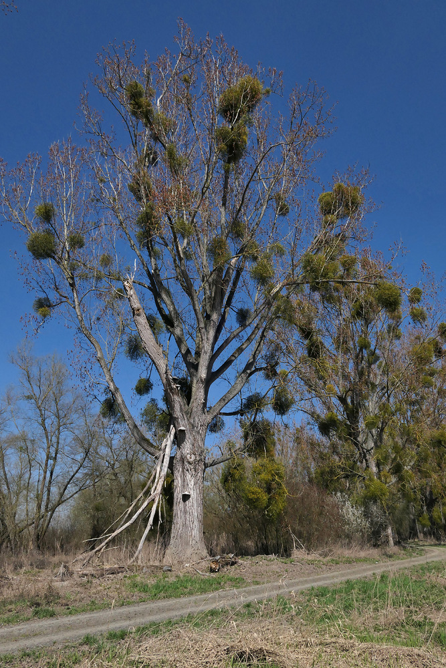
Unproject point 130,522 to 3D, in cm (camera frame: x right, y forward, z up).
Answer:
(-211, 1042, -426)

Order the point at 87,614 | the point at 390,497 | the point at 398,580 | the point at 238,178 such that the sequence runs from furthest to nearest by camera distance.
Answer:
1. the point at 390,497
2. the point at 238,178
3. the point at 398,580
4. the point at 87,614

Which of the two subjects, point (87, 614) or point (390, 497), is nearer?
point (87, 614)

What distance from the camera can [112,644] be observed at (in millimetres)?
4695

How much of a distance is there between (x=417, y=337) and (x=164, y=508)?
1473 cm

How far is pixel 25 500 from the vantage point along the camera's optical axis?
23109mm

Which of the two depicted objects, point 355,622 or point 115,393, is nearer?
point 355,622

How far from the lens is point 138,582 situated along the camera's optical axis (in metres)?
8.77

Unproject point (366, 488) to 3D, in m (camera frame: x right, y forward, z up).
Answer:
(5.39, 17.27, -5.81)

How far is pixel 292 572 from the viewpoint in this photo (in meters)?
10.7

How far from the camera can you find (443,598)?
251 inches

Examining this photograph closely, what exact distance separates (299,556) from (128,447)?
13234mm

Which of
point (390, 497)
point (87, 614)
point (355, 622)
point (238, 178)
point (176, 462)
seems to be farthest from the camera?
point (390, 497)

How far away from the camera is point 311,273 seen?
14.3 m

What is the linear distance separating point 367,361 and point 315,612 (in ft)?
51.1

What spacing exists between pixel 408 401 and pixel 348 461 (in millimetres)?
5219

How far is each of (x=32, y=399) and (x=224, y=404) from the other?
13319 mm

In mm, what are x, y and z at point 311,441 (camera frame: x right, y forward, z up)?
(3705, 19172, -4472)

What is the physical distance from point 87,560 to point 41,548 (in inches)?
550

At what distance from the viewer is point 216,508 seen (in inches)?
753

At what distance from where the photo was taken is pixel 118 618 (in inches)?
243

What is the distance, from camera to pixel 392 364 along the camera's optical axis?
66.8 feet

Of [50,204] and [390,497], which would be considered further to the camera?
[390,497]
